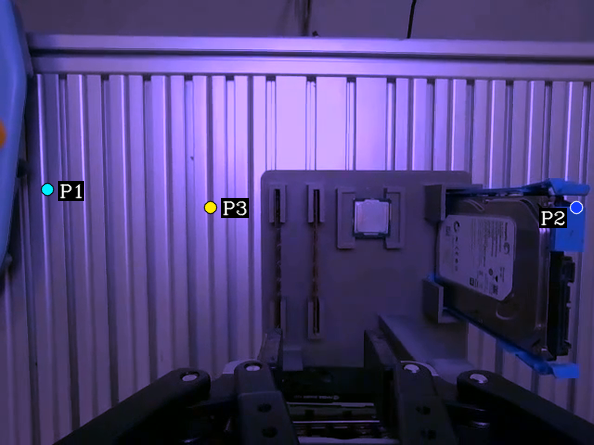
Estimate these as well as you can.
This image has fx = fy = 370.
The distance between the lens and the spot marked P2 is 20.9 cm.
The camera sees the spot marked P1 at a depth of 35.4 cm.
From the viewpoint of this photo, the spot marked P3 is 35.9 cm away.
